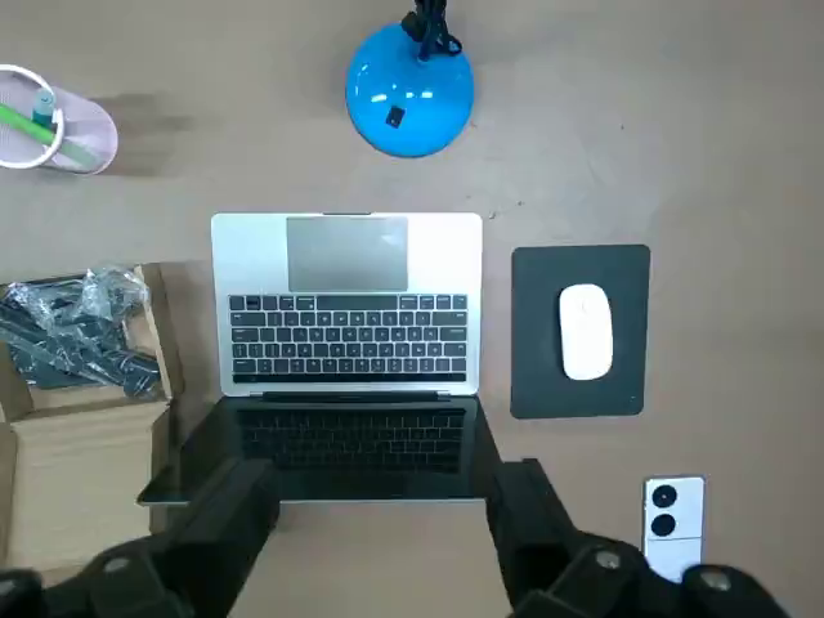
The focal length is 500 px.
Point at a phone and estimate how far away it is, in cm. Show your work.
Pixel: (674, 501)
Opposite edges: (644, 528), (702, 530)
Size in pixels = √((702 - 644)² + (530 - 528)²) = 58 px
True size ≈ 7.6 cm
Depth = focal length × true size / size in pixels = 500 × 7.6 / 58 = 65.5 cm
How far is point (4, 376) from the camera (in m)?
0.553
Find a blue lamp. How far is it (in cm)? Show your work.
Pixel: (410, 84)
Opposite edges: (385, 27), (434, 151)
Size in pixels = √((434 - 385)² + (151 - 27)²) = 133 px
True size ≈ 13.8 cm
Depth = focal length × true size / size in pixels = 500 × 13.8 / 133 = 51.9 cm
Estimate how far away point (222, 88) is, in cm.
54.1
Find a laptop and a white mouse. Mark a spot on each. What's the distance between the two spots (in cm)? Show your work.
Laptop: pixel (350, 312), depth ≈ 57.8 cm
White mouse: pixel (585, 305), depth ≈ 56.7 cm
Difference across the image ≈ 26.8 cm
Depth difference = 57.8 - 56.7 = 1.1 cm
Straight-line distance = √(difference across the image² + depth difference²) = √(26.8² + 1.1²) = 26.8 cm
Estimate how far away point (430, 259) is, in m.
0.571
